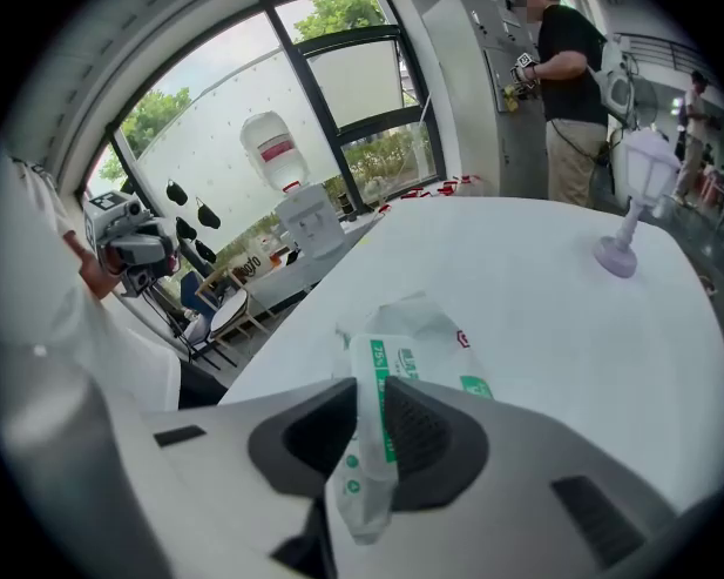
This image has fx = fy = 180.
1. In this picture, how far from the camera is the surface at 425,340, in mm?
148 mm
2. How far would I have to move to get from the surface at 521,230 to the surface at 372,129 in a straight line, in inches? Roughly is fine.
61 in
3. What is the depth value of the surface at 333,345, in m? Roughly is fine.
0.22 m
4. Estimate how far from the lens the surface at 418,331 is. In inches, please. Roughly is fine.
6 in
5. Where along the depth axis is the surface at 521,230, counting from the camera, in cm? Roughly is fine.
22 cm
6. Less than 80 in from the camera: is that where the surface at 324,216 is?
Yes
